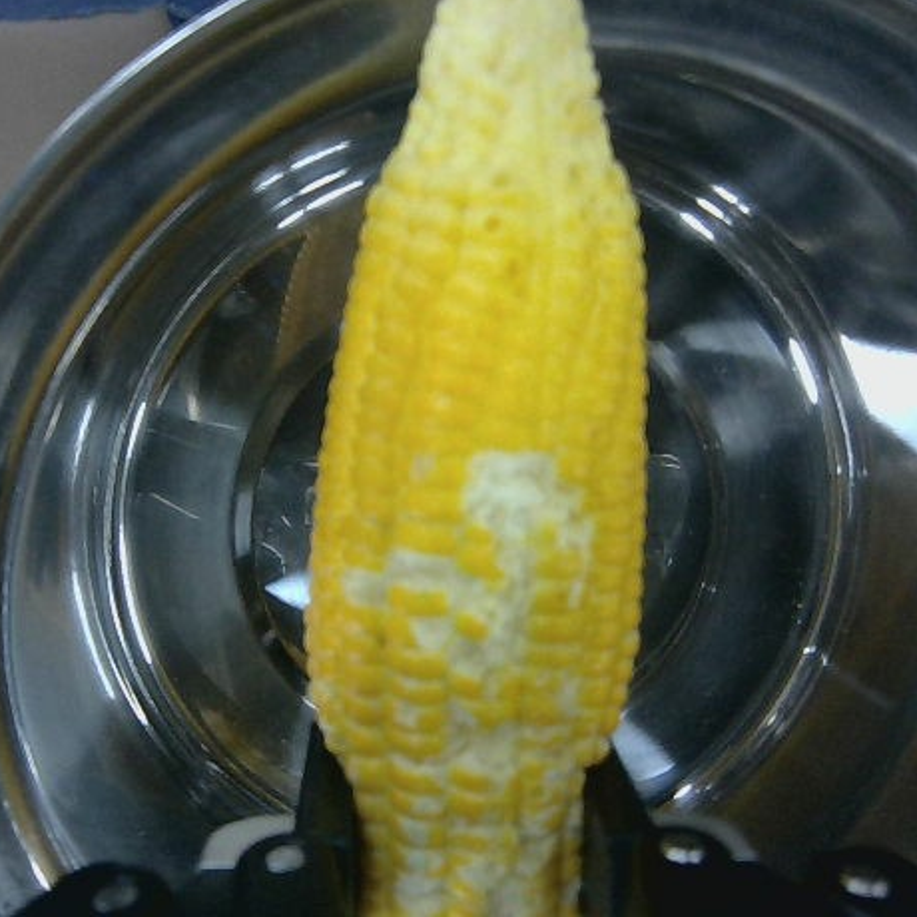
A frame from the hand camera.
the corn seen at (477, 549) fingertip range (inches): 2
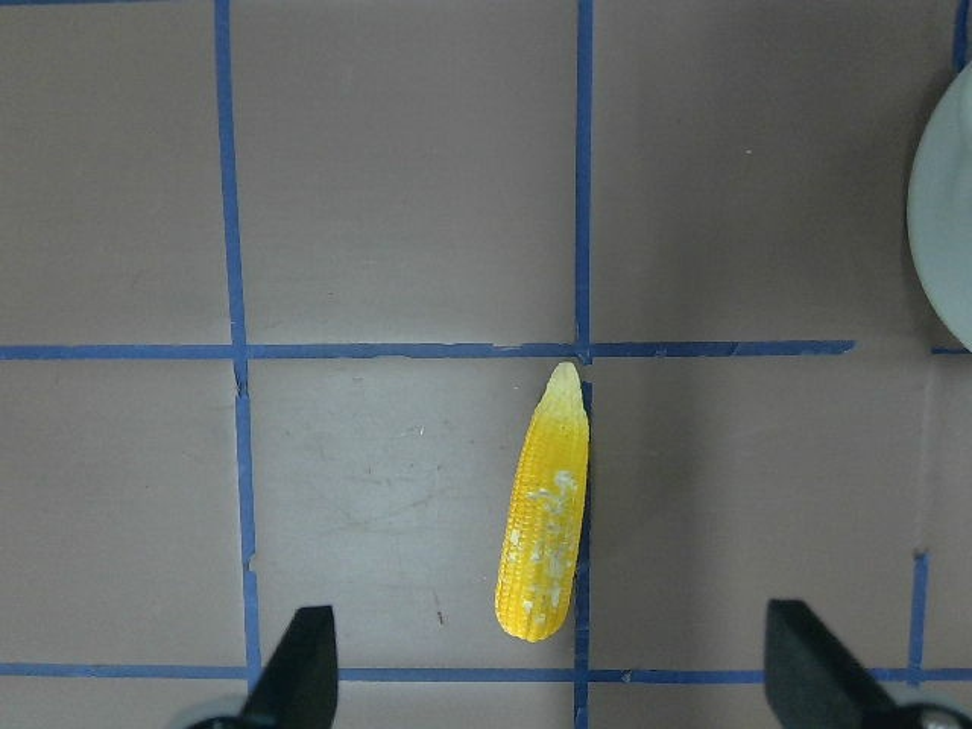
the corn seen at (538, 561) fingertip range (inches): 12
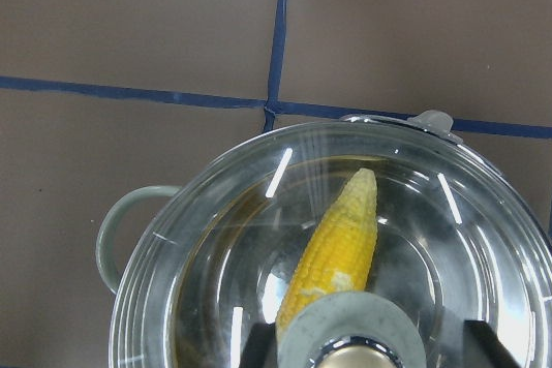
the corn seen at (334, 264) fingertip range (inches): 5
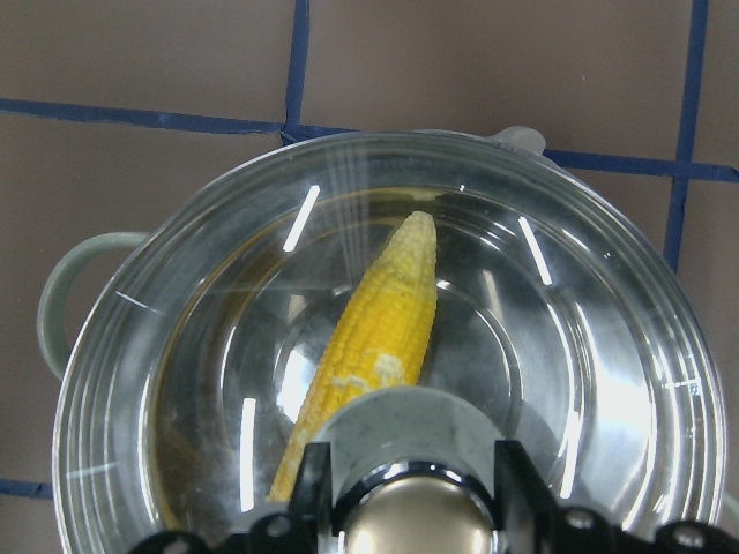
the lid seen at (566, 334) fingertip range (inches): 6
